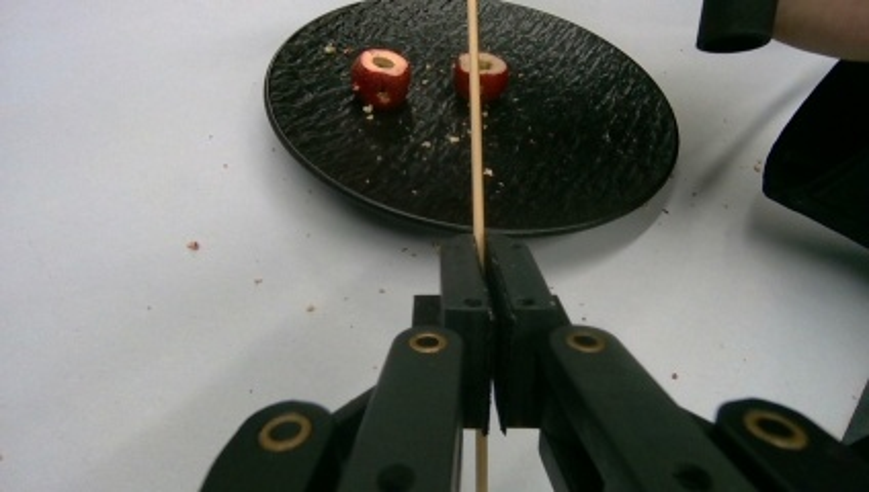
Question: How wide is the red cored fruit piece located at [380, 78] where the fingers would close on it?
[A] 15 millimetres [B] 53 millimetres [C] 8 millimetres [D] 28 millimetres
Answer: D

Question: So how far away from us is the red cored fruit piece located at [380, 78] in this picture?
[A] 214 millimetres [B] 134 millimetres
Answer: A

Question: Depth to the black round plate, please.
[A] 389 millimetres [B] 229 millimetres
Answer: B

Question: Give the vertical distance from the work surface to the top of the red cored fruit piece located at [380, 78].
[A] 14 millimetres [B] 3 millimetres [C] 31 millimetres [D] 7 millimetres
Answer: C

